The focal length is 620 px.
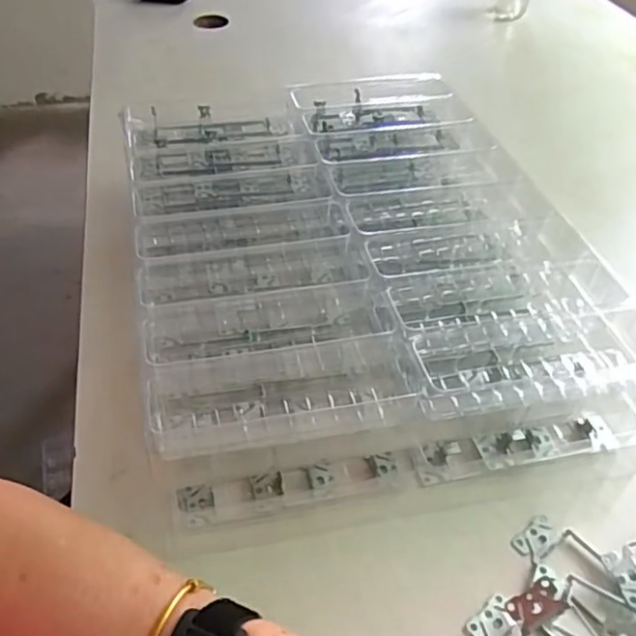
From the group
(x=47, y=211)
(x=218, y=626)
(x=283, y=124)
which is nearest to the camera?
(x=218, y=626)

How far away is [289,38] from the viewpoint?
4.176 ft

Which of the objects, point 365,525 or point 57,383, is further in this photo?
point 57,383

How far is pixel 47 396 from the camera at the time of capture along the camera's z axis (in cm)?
133.6

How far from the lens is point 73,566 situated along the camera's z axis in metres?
0.318

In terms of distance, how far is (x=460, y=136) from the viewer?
0.625 meters

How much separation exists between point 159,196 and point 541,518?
0.397 metres

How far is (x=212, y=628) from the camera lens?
29.7 cm

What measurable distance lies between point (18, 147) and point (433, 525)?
1922 mm

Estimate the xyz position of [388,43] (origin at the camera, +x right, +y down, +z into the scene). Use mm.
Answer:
(114, -456, 1055)

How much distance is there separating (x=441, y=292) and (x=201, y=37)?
0.787 metres

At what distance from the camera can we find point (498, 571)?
39.9 cm

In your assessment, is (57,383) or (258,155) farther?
(57,383)

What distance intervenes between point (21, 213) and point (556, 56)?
1418 millimetres

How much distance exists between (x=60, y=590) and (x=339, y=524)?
0.181 meters

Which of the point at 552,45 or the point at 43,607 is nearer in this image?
the point at 43,607

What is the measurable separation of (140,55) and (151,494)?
949 mm

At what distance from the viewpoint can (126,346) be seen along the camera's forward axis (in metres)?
0.499

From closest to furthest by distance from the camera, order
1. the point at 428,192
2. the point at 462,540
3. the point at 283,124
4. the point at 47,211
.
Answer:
the point at 462,540 < the point at 428,192 < the point at 283,124 < the point at 47,211

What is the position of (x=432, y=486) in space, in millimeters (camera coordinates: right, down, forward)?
(80, 120, 444)

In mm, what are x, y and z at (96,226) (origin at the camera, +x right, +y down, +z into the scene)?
(-231, -94, 629)

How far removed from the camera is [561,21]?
1005 millimetres

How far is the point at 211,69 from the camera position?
3.681 ft
